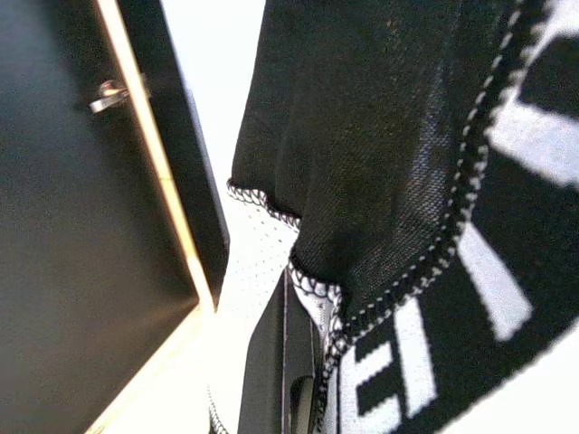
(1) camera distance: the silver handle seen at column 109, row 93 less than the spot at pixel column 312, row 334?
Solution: Nope.
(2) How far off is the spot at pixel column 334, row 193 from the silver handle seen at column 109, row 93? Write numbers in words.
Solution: Ninety-five centimetres.
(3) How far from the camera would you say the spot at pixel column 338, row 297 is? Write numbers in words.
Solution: Eight centimetres.
